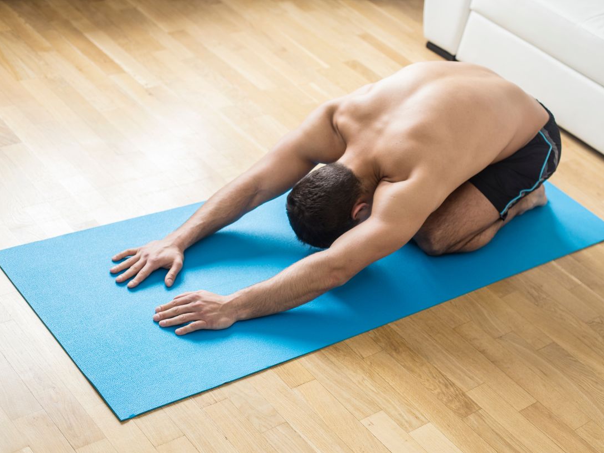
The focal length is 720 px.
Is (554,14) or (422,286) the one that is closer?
(422,286)

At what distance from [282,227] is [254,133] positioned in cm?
60

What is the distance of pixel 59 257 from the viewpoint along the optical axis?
7.01ft

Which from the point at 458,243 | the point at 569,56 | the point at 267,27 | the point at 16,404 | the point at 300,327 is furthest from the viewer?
the point at 267,27

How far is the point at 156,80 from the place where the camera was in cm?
309

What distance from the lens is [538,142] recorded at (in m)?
2.45

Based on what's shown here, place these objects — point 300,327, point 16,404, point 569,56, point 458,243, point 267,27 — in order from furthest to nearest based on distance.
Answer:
point 267,27, point 569,56, point 458,243, point 300,327, point 16,404

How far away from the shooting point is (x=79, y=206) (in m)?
2.35

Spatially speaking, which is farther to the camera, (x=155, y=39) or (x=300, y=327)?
(x=155, y=39)

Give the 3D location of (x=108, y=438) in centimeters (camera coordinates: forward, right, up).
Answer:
(166, -44, -49)

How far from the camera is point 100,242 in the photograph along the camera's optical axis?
2.22 meters

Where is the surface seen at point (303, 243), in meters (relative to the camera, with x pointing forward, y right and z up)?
(2.24, 0.01, -0.05)

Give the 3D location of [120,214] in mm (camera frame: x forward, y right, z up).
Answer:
(2358, -592, 40)

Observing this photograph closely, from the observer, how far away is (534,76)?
3.24 meters

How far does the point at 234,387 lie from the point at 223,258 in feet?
1.65

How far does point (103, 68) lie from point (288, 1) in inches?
51.6

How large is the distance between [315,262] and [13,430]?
2.79ft

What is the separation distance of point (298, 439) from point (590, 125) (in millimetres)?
2058

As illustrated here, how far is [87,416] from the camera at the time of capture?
5.59 ft

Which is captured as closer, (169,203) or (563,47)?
(169,203)

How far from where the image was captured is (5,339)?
1.86 m

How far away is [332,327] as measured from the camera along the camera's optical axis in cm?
209

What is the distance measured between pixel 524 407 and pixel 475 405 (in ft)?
0.46
